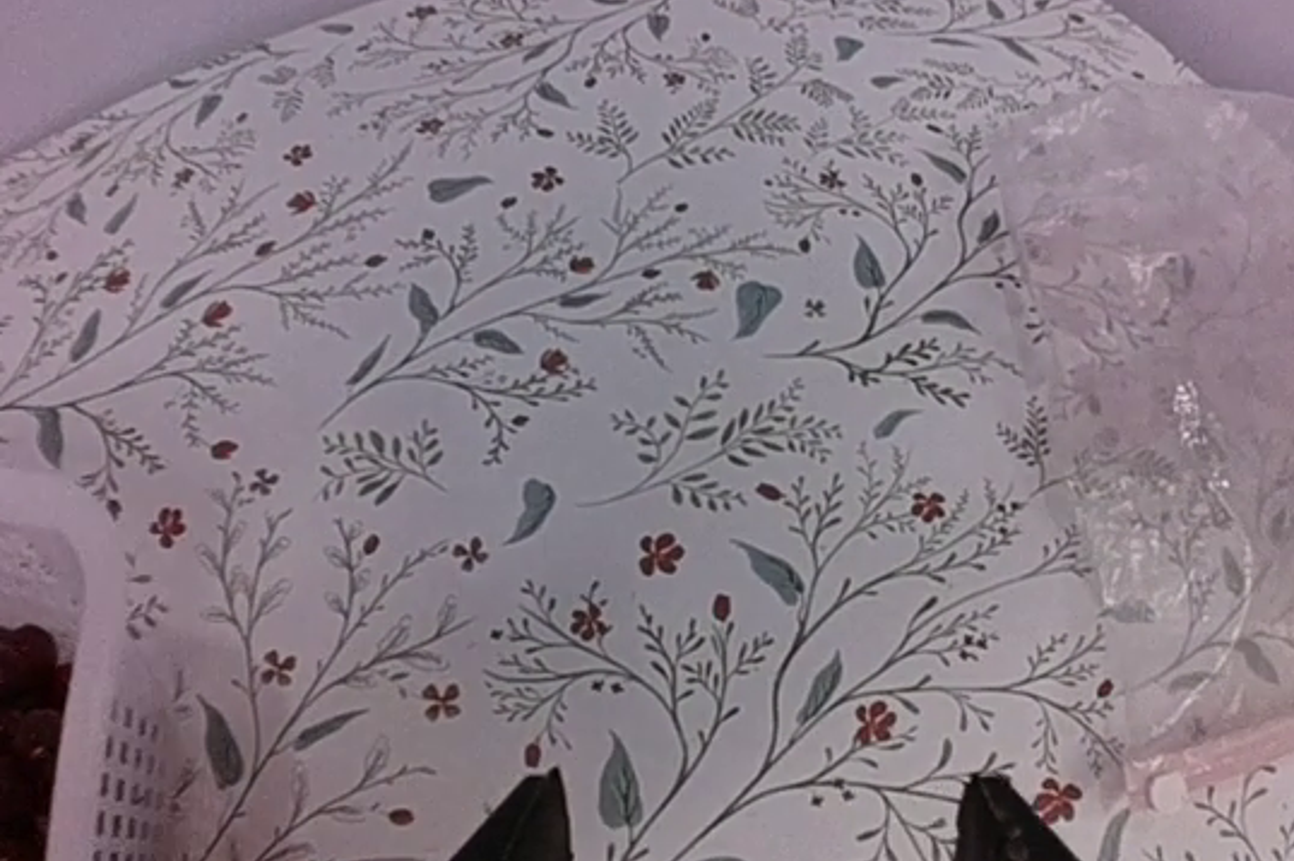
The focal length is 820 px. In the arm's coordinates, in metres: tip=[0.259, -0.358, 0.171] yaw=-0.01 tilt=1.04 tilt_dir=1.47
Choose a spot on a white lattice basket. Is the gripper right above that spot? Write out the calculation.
White lattice basket: at (61, 556)
Spot straight below the gripper: (684, 853)
Gap right in the image ≈ -0.177 m
Gap up in the image ≈ 0.046 m
Image right, in the arm's axes = (cos(yaw), sin(yaw)) = (cos(-0.01), sin(-0.01)) = (1.000, -0.010)
Image up, in the arm's axes = (-sin(yaw), cos(yaw)) = (0.010, 1.000)
Move = gap right × image right + gap up × image up = -0.177 × (1.000, -0.010) + 0.046 × (0.010, 1.000) = (-0.177, 0.048) m
Target = tip + move = (0.259, -0.358) + (-0.177, 0.048) = (0.082, -0.310) m
Distance to move = √((-0.177)² + 0.048²) = 0.183 m
Lined up (within 0.02 m)? 0.183 ≥ 0.02, so no
